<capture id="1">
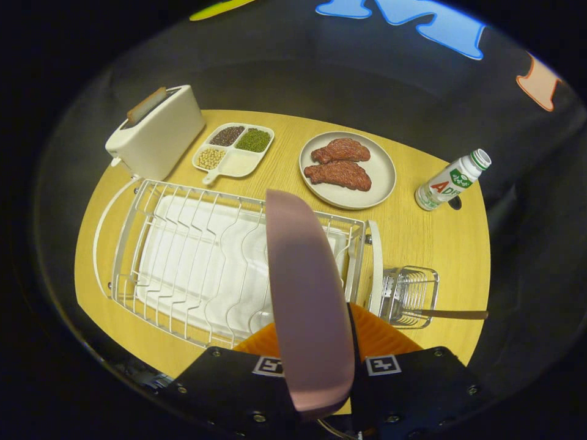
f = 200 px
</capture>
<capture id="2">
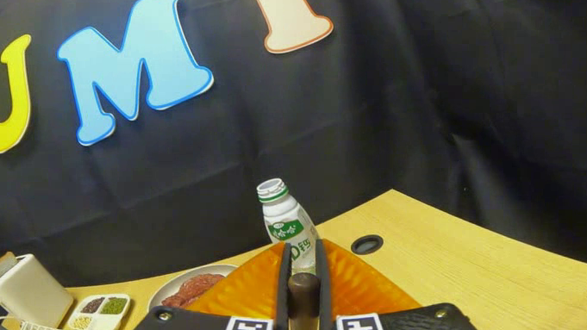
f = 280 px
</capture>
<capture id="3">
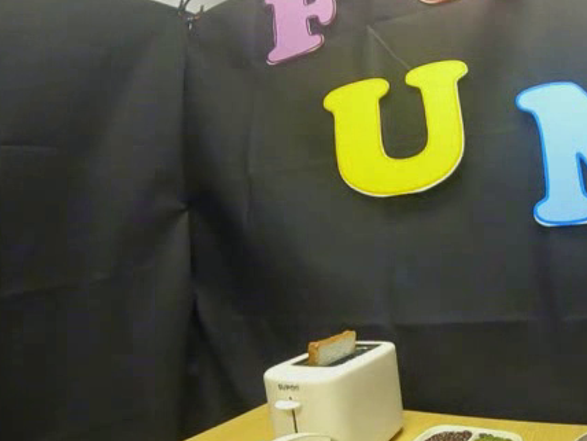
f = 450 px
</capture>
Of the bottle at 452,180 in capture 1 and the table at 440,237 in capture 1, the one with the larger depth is the table.
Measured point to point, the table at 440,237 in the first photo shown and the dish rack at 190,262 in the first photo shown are 0.50 metres apart.
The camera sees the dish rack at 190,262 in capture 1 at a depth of 0.31 metres.
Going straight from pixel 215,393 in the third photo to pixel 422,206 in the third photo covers 0.73 metres.
